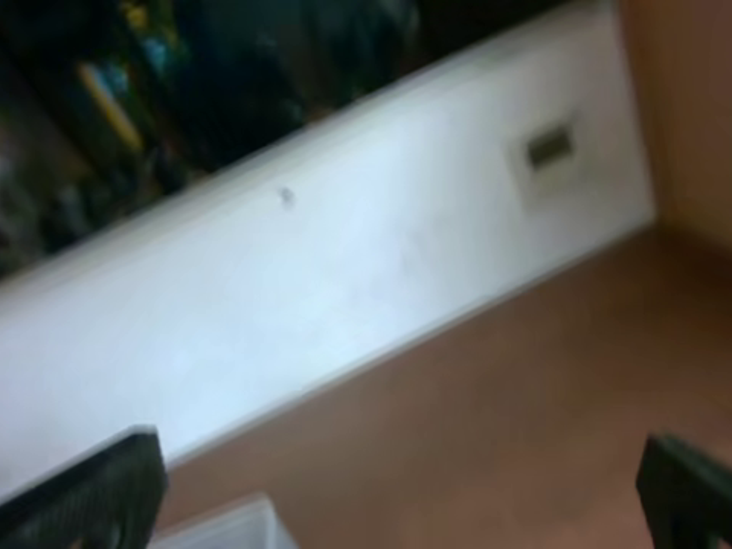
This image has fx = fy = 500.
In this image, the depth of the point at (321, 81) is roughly 923 millimetres.
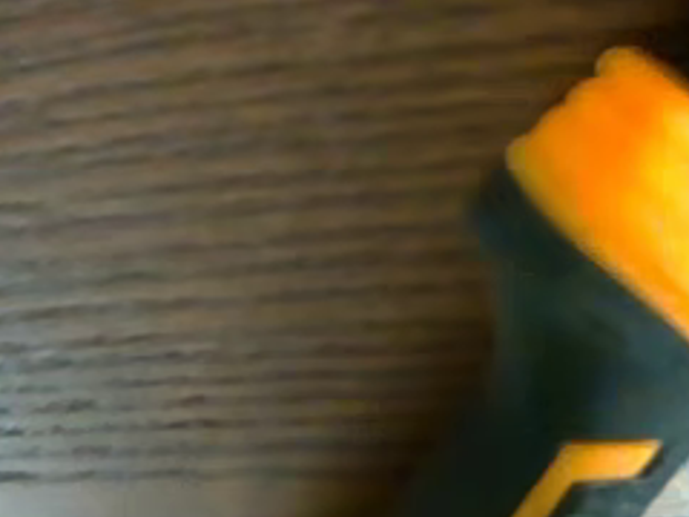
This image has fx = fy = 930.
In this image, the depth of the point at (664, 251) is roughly 59 millimetres.
